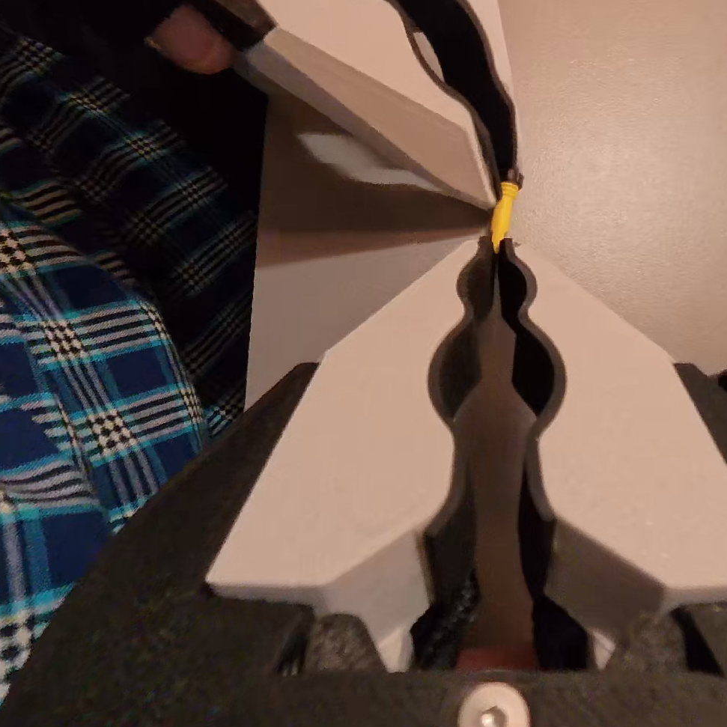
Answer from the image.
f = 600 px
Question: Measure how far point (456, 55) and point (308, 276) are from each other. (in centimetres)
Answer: 6.3cm

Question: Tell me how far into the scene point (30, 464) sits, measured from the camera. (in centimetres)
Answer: 11.6cm

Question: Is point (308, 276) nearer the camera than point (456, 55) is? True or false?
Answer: false

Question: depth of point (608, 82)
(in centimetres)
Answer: 15.2cm

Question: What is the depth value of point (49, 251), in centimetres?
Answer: 14.9cm

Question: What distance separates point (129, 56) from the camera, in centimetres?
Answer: 21.4cm

